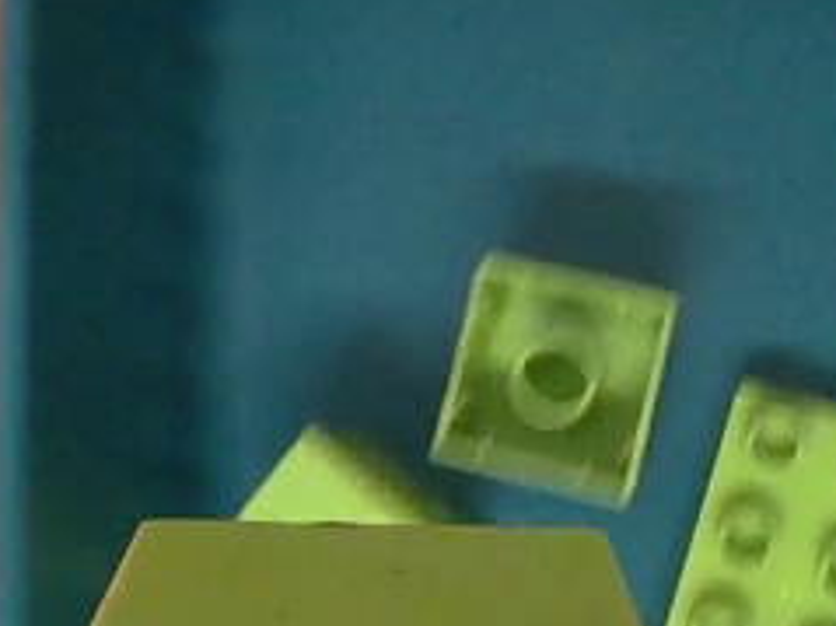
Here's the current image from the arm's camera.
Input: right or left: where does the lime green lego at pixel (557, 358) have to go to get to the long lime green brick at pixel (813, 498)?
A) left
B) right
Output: B
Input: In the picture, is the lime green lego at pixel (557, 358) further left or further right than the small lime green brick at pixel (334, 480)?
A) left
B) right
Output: B
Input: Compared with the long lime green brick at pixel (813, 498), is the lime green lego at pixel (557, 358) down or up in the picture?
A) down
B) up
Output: B
